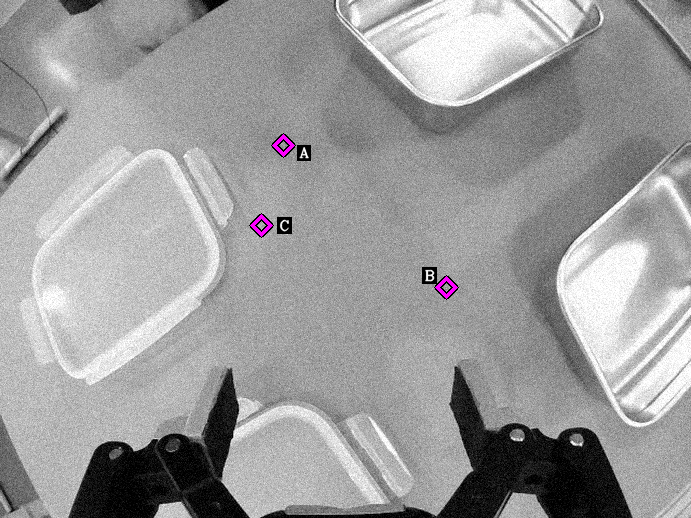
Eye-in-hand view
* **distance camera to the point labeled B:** 10 inches
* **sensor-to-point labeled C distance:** 10 inches
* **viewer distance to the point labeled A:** 11 inches
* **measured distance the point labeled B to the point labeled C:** 5 inches
